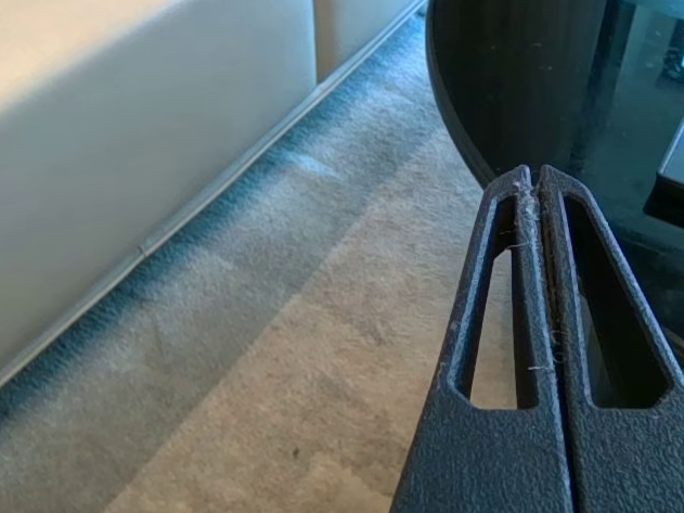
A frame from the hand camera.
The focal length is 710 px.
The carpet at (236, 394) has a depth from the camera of 92.4cm.
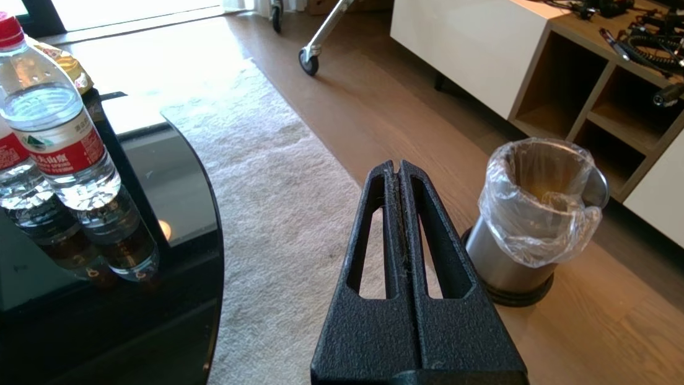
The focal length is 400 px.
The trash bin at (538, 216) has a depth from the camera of 66.6cm.
